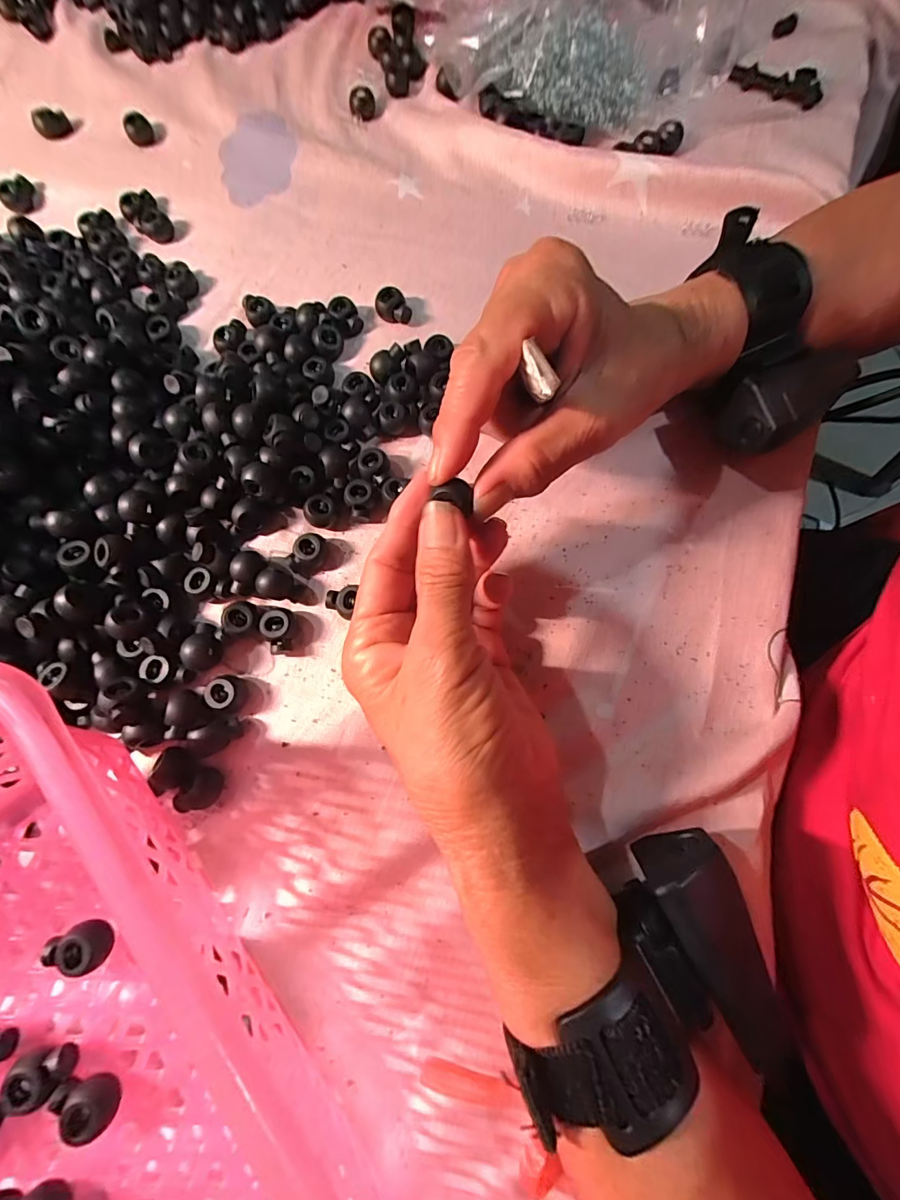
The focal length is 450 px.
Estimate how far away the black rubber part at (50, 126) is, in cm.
32.0
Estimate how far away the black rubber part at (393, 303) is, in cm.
26.7
